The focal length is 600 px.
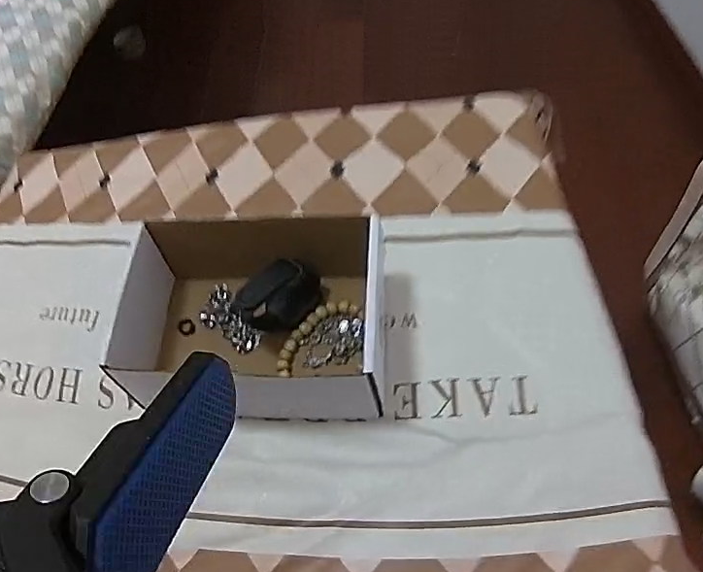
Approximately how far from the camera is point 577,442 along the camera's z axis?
0.37 metres

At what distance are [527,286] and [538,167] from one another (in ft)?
0.41

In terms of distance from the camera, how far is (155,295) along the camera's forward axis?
449mm

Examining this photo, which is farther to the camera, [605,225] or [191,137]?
[605,225]

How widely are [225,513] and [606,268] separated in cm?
78.8

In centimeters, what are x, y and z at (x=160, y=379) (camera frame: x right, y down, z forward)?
(-12.2, 6.1, 36.6)

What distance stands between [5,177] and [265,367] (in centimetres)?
47.0

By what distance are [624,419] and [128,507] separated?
1.192ft

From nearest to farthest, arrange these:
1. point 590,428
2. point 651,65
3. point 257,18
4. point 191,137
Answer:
point 590,428 → point 191,137 → point 651,65 → point 257,18

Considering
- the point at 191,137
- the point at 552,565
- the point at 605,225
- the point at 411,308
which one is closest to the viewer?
the point at 552,565

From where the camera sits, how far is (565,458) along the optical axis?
1.196 feet

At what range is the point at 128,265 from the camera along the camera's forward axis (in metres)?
0.41

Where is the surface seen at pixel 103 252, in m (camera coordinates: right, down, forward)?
(-0.226, -0.022, 0.511)

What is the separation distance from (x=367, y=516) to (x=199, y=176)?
33.9 centimetres

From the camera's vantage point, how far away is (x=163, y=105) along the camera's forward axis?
1327 millimetres

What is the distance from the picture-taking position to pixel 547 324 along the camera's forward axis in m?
0.42

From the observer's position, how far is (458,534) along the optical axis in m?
0.35

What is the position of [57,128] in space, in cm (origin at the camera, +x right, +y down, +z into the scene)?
(-74.9, -34.9, 133.4)

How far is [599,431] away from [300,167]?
336 millimetres

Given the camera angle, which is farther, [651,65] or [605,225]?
[651,65]

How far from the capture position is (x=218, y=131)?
575 millimetres

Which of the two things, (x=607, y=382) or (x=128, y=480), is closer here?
(x=128, y=480)

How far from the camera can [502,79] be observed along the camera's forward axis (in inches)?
48.74
